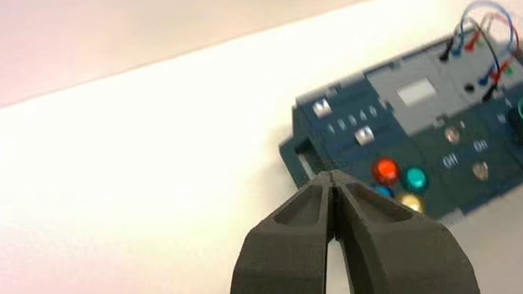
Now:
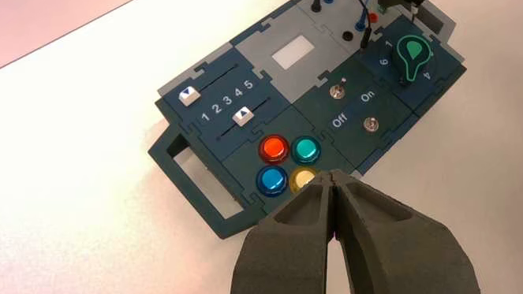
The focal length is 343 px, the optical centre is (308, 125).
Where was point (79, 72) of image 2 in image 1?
[228, 73]
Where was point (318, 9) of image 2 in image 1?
[445, 59]
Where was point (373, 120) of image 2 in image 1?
[483, 168]
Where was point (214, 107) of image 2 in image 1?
[340, 122]
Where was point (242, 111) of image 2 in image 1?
[365, 132]
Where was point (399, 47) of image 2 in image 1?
[520, 107]
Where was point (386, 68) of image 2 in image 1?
[502, 125]
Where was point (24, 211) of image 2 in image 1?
[164, 172]
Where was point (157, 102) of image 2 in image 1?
[293, 107]
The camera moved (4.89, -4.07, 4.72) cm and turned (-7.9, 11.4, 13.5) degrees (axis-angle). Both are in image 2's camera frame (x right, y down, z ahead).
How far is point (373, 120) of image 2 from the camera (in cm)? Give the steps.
Same point in image 1: (483, 168)
Lens distortion: small
With the camera's turn undone = (483, 168) rotated by (7.9, -11.4, -13.5) degrees = (404, 88)
Disparity in y = 88 − 120 = -32 px
Pixels from centre = 88 − 125 = -37 px
Depth = (focal length × move down − pixels from centre × move ahead) / disparity = (343 × (-4.07) − (-37) × 4.72) / (-32) = (-1396.01 − (-174.64)) / (-32) = -1221.37 / (-32) = 38.2 cm
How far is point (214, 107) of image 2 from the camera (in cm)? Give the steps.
Same point in image 1: (340, 122)
Lens distortion: small
With the camera's turn undone = (340, 122) rotated by (7.9, -11.4, -13.5) degrees = (265, 75)
Disparity in x = 265 − 214 = 51 px
Pixels from centre = 265 − 308 = -43 px
Depth = (focal length × move right − pixels from centre × move ahead) / disparity = (343 × 4.89 − (-43) × 4.72) / 51 = (1677.27 − (-202.96)) / 51 = 1880.23 / 51 = 36.9 cm
